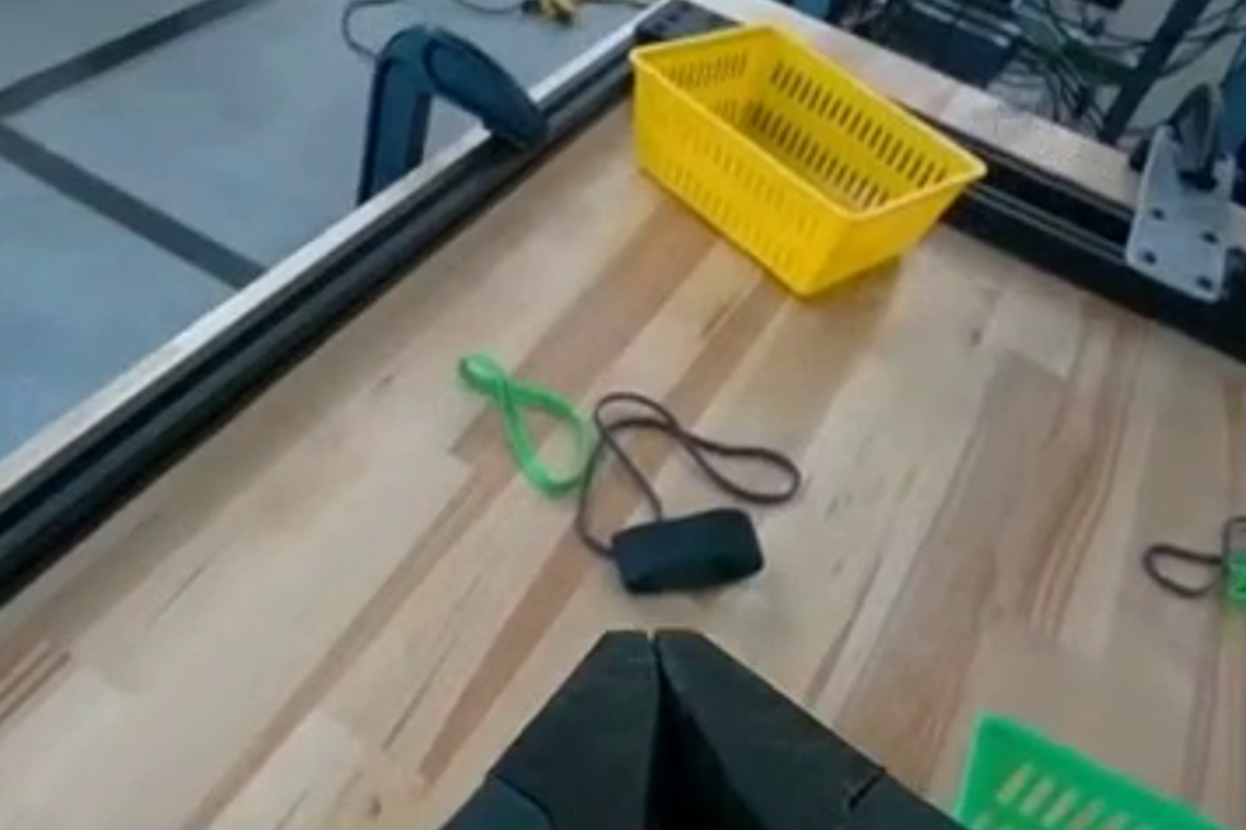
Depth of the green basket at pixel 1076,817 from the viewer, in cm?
32.4 cm, roughly.

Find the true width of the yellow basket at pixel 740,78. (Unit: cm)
Approximately 16.0 cm.

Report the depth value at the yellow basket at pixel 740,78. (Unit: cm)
Approximately 61.3 cm.

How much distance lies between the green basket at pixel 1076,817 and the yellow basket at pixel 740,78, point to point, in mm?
About 432 mm apart.

